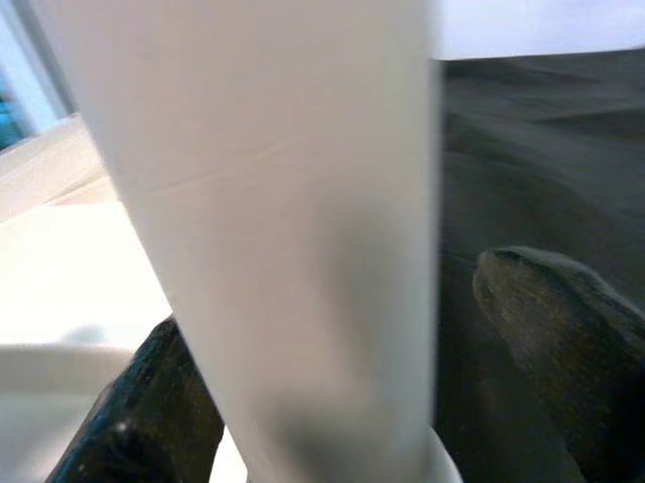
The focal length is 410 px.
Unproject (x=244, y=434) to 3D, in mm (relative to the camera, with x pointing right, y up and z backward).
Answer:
(-14, -36, -74)

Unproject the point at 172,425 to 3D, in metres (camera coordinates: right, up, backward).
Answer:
(-0.024, -0.031, -0.066)

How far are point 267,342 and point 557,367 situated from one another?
0.051 meters

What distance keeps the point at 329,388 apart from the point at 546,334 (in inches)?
1.61

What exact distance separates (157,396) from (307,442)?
26 mm

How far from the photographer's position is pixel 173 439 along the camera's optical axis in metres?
0.066

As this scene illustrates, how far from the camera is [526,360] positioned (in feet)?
0.261

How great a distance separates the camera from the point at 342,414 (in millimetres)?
66

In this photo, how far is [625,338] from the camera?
0.061m

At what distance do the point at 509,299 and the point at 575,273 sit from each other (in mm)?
14

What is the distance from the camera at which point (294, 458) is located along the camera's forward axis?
0.070m

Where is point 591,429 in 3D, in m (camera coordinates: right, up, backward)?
(0.043, -0.031, -0.065)

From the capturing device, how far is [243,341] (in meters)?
0.061

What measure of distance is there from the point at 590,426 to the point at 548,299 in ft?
0.069

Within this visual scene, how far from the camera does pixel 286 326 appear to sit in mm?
60

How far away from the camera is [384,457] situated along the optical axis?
0.245 feet

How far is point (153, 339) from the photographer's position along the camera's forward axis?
7.0 centimetres

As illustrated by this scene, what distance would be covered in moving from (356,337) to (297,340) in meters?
0.010
